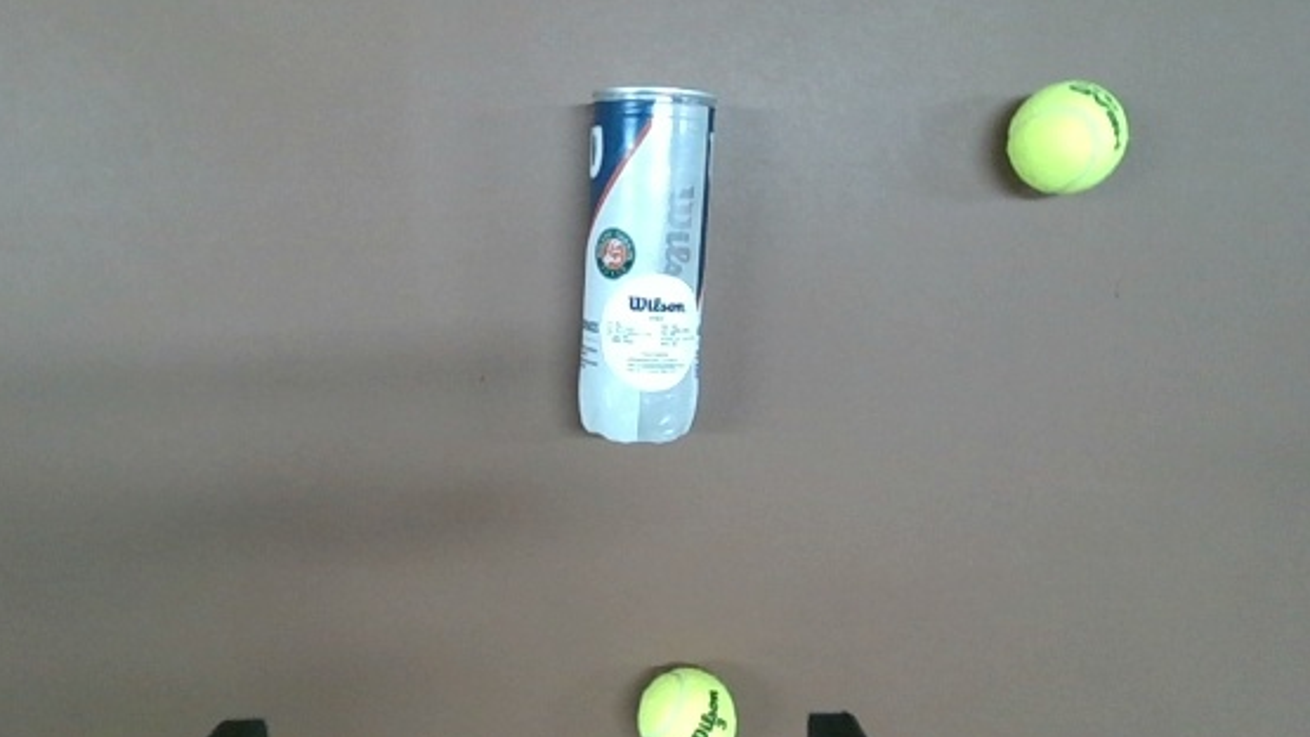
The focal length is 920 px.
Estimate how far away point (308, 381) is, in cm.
62.4
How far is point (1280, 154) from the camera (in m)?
0.593
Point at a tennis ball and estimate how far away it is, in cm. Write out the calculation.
Location: (1070, 131)
Edges: (1068, 81), (1068, 192)
Size in the image = 192 - 81 = 111 px
Real size ≈ 6.6 cm
Distance = focal length * real size / size in the image = 920 * 6.6 / 111 = 54.7 cm
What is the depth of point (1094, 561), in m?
0.649
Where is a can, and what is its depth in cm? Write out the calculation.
Location: (650, 131)
Edges: (638, 441), (654, 87)
Size in the image = sqrt((654 - 638)^2 + (441 - 87)^2) = 354 px
Real size ≈ 20.6 cm
Distance = focal length * real size / size in the image = 920 * 20.6 / 354 = 53.5 cm
